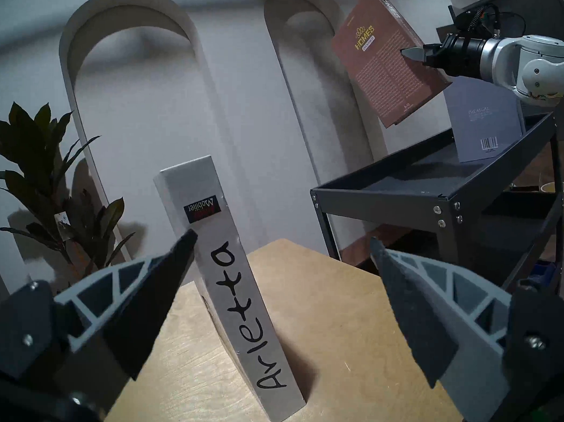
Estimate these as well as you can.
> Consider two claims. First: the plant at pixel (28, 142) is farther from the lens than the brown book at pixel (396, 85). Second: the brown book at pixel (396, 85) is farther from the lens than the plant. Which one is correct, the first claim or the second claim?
The first claim.
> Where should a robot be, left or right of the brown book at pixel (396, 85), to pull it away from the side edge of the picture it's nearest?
Left.
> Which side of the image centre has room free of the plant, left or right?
Right.
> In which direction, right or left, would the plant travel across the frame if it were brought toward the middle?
Right.
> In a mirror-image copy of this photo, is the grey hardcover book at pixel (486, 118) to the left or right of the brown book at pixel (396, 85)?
Left.
